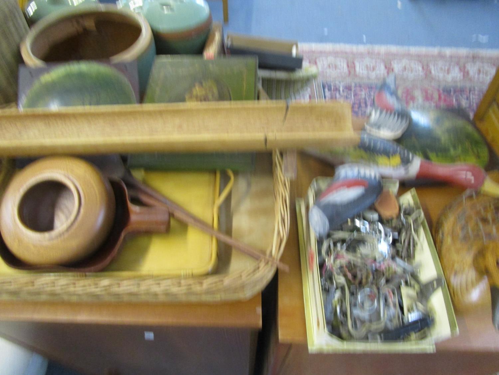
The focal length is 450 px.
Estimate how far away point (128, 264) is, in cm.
65.0
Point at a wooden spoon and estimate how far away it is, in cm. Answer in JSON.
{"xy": [175, 209], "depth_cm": 66.6}
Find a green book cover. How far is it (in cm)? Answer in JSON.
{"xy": [201, 79], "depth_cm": 73.5}
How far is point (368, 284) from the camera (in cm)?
65.6
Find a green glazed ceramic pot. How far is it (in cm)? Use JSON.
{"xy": [92, 38], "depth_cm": 84.5}
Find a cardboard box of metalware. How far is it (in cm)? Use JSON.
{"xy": [316, 295], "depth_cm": 63.4}
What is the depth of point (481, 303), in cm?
64.0
